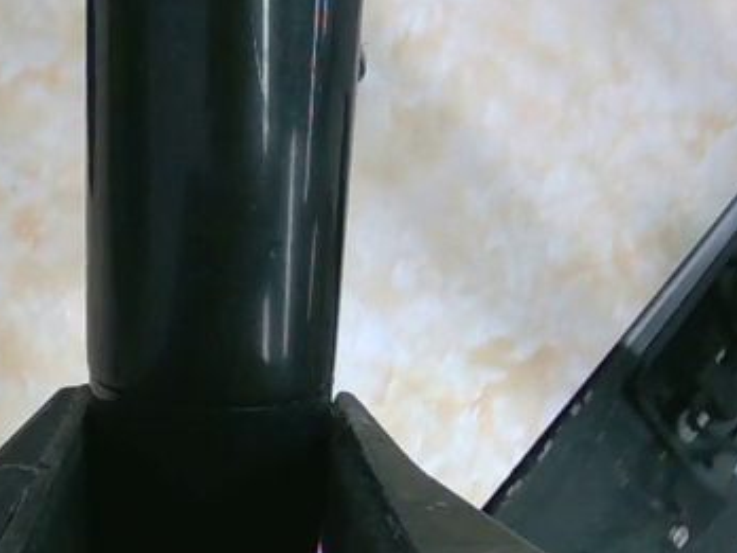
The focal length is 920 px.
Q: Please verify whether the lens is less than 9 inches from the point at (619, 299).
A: no
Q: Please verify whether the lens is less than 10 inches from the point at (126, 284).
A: yes
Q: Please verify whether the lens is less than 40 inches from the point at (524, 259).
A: yes
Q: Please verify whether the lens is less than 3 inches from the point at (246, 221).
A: no
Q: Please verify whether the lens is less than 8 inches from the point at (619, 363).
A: no
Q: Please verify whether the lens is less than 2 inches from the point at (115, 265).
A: no
